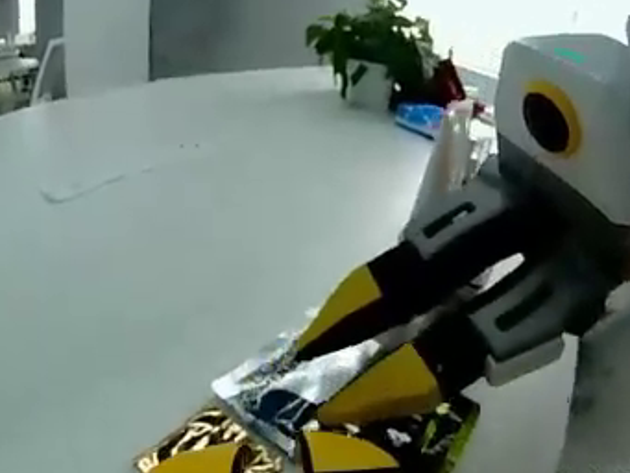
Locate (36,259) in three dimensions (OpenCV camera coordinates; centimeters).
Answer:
(-26.9, 2.0, 30.9)

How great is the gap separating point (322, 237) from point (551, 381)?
0.278 m

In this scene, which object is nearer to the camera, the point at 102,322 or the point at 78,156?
the point at 102,322

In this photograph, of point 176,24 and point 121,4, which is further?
point 176,24

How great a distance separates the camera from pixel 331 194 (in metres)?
0.518

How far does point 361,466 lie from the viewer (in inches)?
3.37

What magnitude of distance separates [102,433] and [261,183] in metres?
0.380

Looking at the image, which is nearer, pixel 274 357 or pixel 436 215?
pixel 436 215

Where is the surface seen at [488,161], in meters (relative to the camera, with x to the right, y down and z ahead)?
(0.086, -0.036, 0.175)

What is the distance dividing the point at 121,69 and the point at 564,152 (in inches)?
120.40

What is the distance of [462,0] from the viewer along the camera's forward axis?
1958mm

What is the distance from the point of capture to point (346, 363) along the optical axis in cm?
27.4

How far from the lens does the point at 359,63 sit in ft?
3.164

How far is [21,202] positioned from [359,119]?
0.743 m

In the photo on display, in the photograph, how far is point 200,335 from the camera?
10.89 inches

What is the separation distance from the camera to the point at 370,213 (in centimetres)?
49.0

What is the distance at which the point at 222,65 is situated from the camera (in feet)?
9.686

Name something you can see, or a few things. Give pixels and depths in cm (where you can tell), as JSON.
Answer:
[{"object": "large white table", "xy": [4, 274], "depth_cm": 28.1}, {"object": "green sachet", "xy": [438, 436], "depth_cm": 23.0}, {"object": "potted plant", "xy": [379, 17], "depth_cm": 91.4}, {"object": "silver-blue sachet", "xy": [283, 383], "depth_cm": 24.9}, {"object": "pale bottle", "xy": [448, 152], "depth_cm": 20.7}, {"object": "gold sachet", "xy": [180, 444]}]
